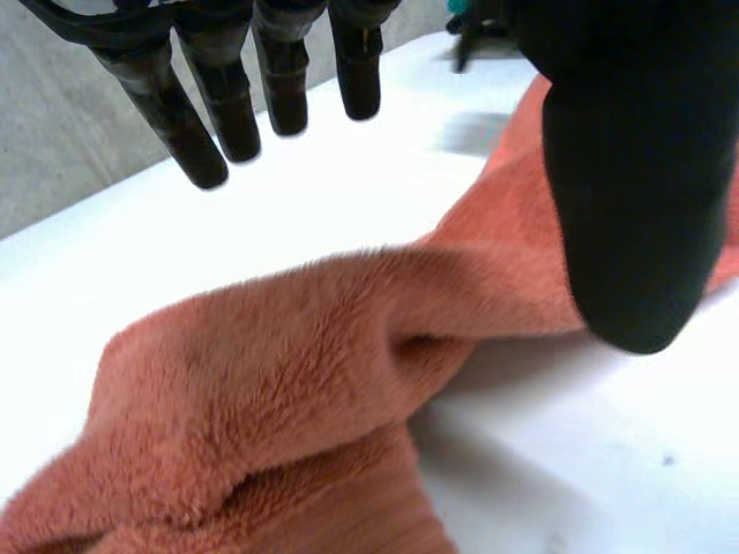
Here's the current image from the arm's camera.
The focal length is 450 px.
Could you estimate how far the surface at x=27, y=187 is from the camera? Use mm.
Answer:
Approximately 562 mm.
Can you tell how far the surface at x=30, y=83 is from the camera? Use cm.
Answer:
Roughly 52.7 cm.
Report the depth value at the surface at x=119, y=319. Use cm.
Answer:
Its depth is about 34.3 cm.
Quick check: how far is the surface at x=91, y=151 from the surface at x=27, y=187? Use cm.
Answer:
Estimated: 8.8 cm.
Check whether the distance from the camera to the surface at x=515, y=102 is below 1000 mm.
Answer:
Yes.
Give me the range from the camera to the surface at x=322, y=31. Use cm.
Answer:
70.1 cm from the camera.
